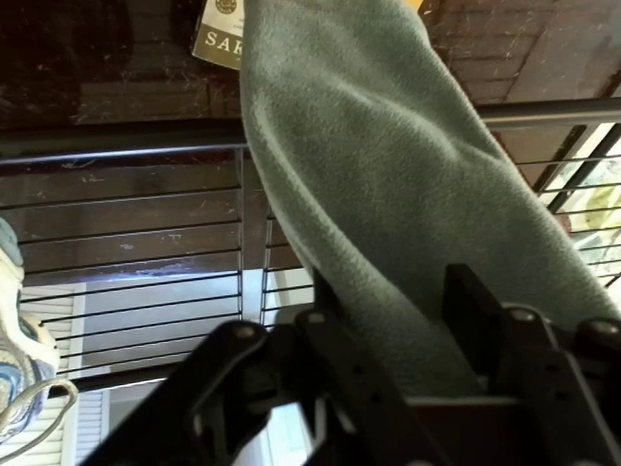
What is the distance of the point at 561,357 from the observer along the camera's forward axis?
0.329ft

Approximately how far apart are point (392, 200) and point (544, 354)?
8.0 cm

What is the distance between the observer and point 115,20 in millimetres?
312

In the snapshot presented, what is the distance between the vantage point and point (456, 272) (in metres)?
0.158

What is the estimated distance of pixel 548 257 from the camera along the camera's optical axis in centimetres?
15.7

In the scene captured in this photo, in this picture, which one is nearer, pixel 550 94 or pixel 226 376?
pixel 226 376

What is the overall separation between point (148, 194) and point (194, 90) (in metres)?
0.117

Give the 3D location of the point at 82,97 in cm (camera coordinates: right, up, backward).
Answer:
(-16.9, 10.0, -35.2)

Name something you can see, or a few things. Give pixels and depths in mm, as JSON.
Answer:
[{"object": "hanging cloth", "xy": [356, 130], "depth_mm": 173}]

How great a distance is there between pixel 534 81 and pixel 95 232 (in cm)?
44.2

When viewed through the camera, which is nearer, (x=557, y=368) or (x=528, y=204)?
(x=557, y=368)

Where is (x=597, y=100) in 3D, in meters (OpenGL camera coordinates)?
(0.166, 0.076, -0.276)

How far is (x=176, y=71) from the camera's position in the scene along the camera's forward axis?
350mm

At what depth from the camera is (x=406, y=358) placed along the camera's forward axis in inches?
5.51

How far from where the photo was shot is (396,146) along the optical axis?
17.1 cm

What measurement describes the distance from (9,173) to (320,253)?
36.0cm

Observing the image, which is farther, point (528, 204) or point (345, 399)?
point (528, 204)

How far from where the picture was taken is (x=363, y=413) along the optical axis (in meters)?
0.084
